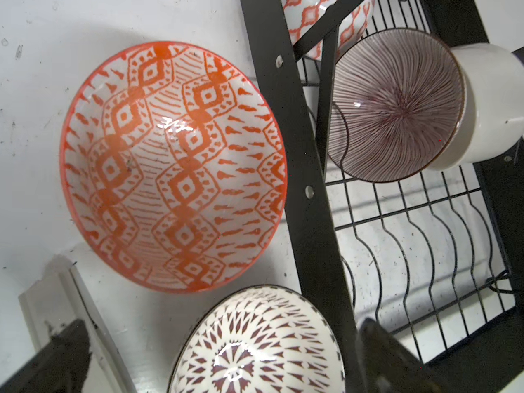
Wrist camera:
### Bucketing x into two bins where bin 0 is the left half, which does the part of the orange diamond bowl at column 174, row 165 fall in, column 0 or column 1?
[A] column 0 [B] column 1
A

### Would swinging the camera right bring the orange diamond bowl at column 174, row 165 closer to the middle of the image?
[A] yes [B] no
B

